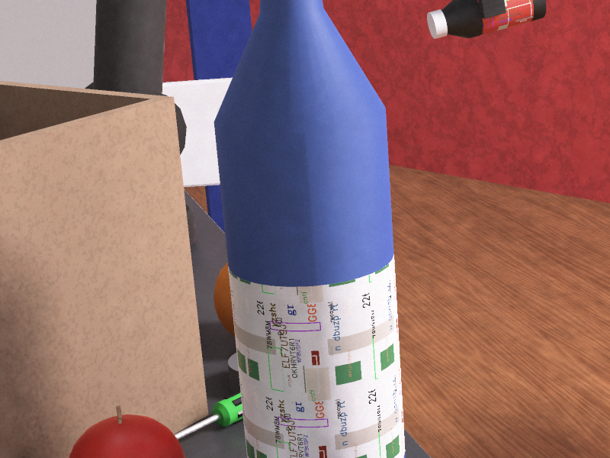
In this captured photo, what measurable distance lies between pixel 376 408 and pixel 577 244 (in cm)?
333.1

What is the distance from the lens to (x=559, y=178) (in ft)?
14.395

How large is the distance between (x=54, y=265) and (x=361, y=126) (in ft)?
0.720

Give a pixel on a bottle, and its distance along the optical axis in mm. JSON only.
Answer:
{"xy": [472, 21], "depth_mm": 1328}

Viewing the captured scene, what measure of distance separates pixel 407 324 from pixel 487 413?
0.587 metres

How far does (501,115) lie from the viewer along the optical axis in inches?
177.47

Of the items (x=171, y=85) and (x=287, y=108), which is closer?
(x=287, y=108)

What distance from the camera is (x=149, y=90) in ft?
3.656

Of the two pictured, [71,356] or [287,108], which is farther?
[71,356]

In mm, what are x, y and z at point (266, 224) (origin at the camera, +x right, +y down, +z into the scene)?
(-19, -2, 594)

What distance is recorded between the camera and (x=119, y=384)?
29.71 inches

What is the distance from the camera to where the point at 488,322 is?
329.1 cm

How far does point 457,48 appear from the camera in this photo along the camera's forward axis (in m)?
4.579

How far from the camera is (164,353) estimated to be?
78.2cm

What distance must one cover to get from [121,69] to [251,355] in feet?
1.811

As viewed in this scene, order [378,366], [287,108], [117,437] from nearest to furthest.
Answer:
[287,108]
[378,366]
[117,437]

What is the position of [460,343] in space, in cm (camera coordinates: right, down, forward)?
(41.0, 29.9, 317.1)

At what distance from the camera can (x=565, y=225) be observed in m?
4.051
